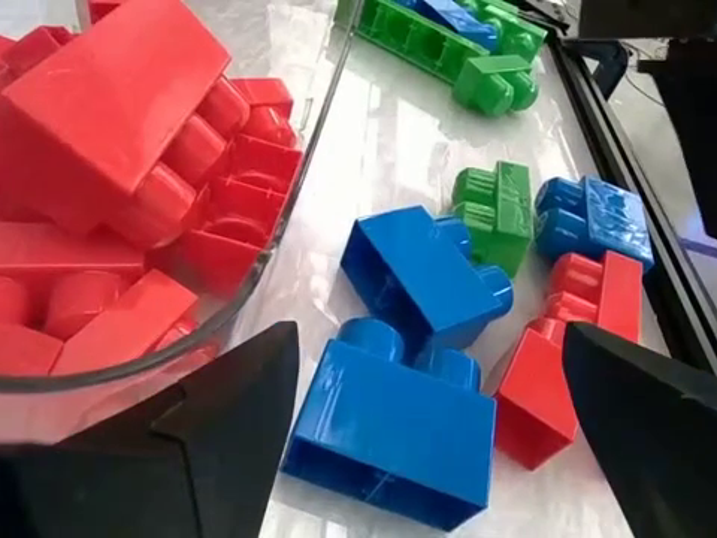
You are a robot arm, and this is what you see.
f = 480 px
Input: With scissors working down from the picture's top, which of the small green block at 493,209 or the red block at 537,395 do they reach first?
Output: the small green block
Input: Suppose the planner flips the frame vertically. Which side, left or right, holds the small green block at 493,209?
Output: right
